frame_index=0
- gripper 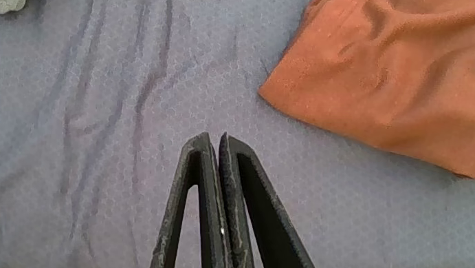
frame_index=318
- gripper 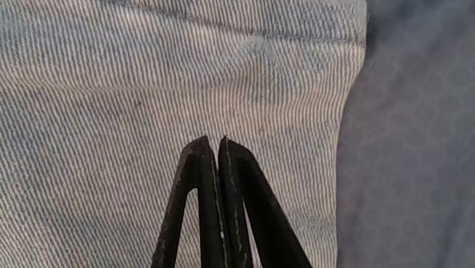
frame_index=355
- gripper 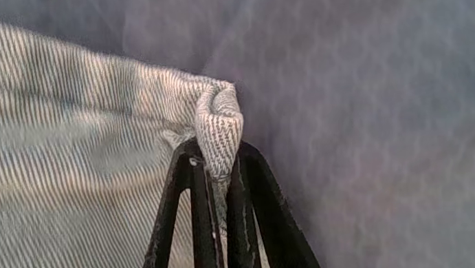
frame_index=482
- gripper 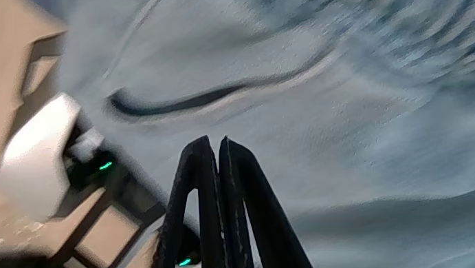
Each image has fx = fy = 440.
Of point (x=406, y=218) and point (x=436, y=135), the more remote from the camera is point (x=406, y=218).
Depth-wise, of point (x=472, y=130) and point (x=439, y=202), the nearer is point (x=472, y=130).
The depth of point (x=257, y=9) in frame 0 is 16.0 inches.
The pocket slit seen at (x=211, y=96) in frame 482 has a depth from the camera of 7.3 inches.
